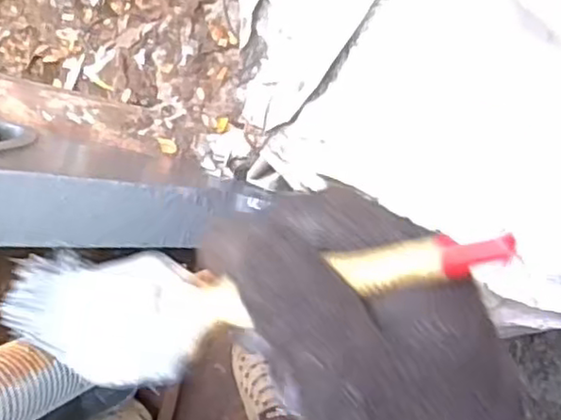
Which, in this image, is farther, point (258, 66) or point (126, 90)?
point (126, 90)

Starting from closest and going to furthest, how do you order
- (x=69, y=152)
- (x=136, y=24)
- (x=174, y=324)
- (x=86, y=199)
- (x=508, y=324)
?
1. (x=174, y=324)
2. (x=508, y=324)
3. (x=86, y=199)
4. (x=69, y=152)
5. (x=136, y=24)

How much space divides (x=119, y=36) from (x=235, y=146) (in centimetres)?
67.2

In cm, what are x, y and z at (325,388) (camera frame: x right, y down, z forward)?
(1.3, 5.3, 20.2)

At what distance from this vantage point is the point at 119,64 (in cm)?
106.5

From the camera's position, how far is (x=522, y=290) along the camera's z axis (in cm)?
31.1

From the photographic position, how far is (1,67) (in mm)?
1156

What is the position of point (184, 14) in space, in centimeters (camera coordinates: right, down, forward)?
(-14.2, -28.8, 99.4)

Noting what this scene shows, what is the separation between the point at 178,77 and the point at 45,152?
22.8 cm

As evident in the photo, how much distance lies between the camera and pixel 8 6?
3.785 ft

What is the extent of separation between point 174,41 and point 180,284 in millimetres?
820

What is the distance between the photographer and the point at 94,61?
110.3cm

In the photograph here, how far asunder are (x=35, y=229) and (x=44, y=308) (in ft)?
0.925

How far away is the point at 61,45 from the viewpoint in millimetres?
1145

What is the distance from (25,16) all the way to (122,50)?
21.2cm

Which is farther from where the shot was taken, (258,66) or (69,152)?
(69,152)

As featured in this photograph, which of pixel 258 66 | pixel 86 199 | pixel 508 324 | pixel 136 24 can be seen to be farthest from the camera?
pixel 136 24

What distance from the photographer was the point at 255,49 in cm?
48.9

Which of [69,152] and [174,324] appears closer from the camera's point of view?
[174,324]

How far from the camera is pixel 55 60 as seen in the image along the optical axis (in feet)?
3.757

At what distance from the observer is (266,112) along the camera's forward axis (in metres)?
0.506

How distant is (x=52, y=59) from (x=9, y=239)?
0.708 meters

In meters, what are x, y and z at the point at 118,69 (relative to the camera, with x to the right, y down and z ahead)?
(-0.257, -0.223, 1.064)
